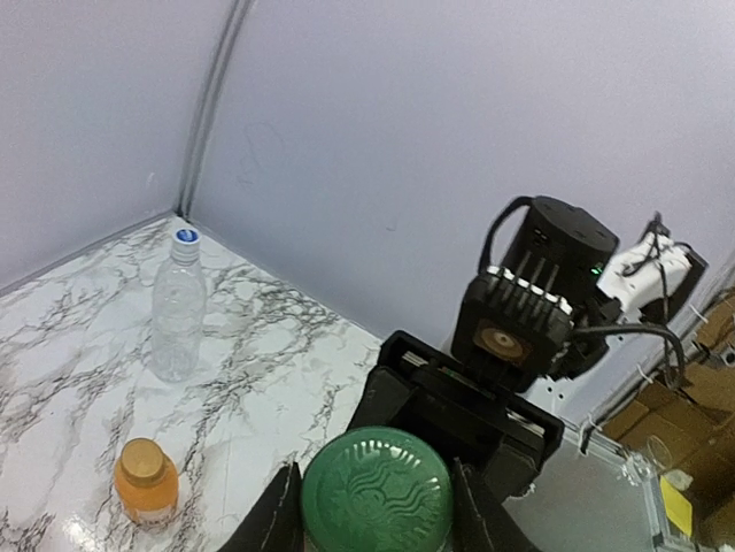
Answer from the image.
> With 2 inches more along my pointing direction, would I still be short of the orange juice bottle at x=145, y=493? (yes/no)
Yes.
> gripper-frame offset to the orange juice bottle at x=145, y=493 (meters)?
Left by 0.197 meters / down by 0.183 meters / forward by 0.097 meters.
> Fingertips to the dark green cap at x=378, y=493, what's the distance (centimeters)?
About 1.2 centimeters.
